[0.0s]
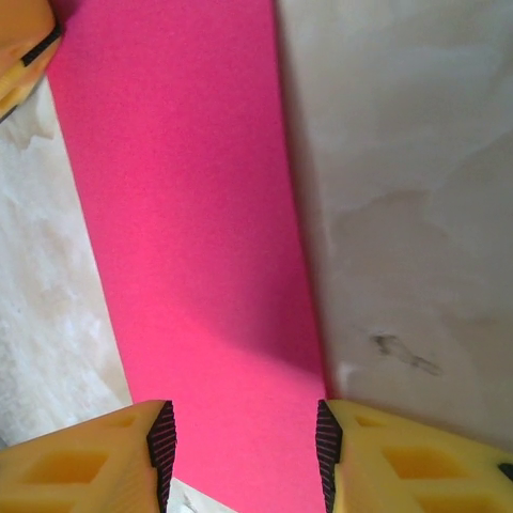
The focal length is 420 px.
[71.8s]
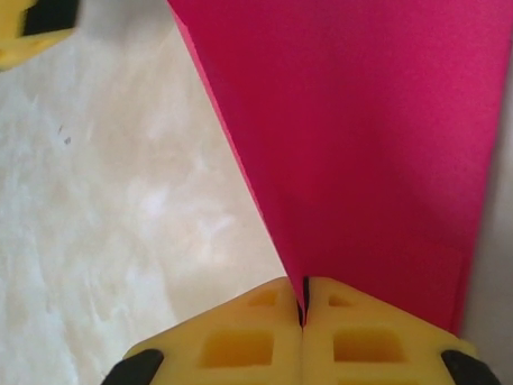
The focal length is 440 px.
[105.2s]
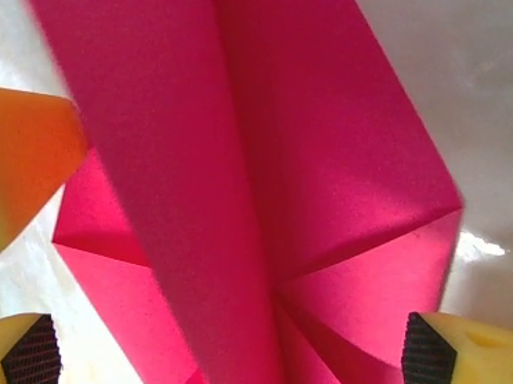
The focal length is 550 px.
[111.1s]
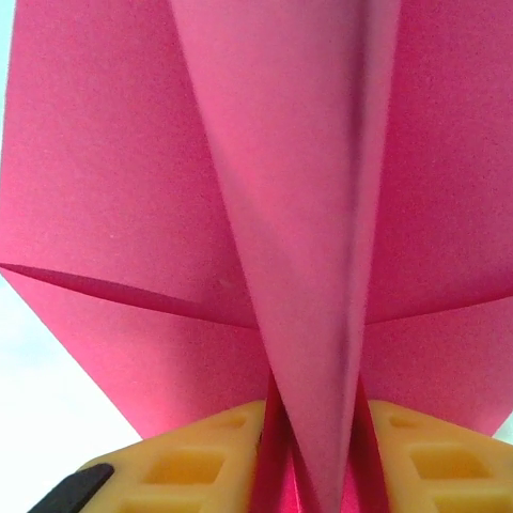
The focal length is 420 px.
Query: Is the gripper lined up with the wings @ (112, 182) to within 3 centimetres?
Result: No
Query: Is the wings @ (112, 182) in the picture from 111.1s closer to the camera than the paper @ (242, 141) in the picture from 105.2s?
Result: Yes
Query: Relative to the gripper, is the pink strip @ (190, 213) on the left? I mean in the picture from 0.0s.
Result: Yes
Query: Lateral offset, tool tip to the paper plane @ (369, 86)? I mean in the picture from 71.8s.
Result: 1.5 centimetres to the right
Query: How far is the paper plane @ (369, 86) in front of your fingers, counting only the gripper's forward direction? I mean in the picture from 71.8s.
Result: 2.9 centimetres
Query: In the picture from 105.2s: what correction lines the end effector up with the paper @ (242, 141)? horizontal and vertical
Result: 0.3 centimetres to the right, 1.8 centimetres up
